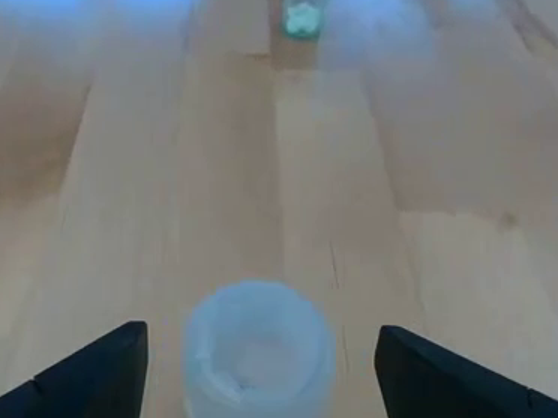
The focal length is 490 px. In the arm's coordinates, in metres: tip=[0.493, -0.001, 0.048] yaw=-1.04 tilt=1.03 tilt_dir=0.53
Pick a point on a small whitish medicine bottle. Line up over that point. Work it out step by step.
Small whitish medicine bottle: at (258, 382)
Going straight down, the gripper lands at: (265, 348)
Offset right in the picture ~ -0.002 m
Offset up in the picture ~ -0.012 m
Picture right, in the arm's axes = (cos(yaw), sin(yaw)) = (cos(-1.04), sin(-1.04)) = (0.506, -0.862)
Picture up, in the arm's axes = (-sin(yaw), cos(yaw)) = (0.862, 0.506)
Move = offset right * picture right + offset up * picture up = -0.002 * (0.506, -0.862) + (-0.012) * (0.862, 0.506) = (-0.011, -0.004) m
Goal = tip + move = (0.493, -0.001) + (-0.011, -0.004) = (0.482, -0.005) m
Distance to move = sqrt((-0.011)**2 + (-0.004)**2) = 0.012 m
Lined up before moving (within 0.02 m)? 0.012 < 0.02, so yes
